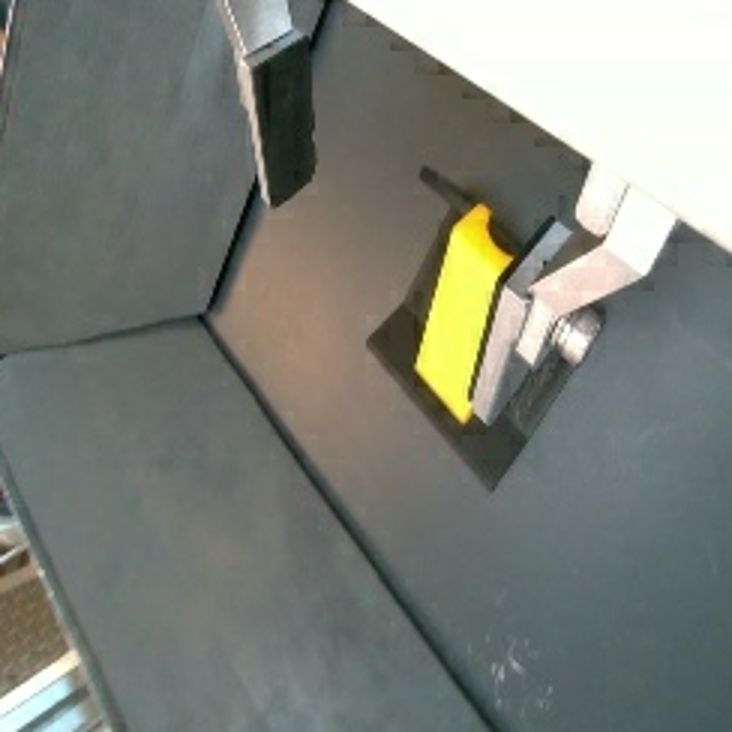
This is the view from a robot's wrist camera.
Prompt: Point (691,298) to point (139,643), how far (cm)?
Response: 43.2 centimetres.

Prompt: I want to know how far point (139,643) is from the camera. Measure in cm.
Response: 36.8 centimetres.

Prompt: Which is further into the scene, point (460,565) or point (691,298)?
Response: Point (460,565).

Prompt: Give the depth of point (61,568) relative to the camera. Measure in cm.
Response: 38.7 centimetres.

Prompt: Point (388,445) — depth (cm)?
Response: 38.8 centimetres.

Prompt: Estimate the camera's range to point (256,583). Measure in cm.
Response: 38.6 centimetres.

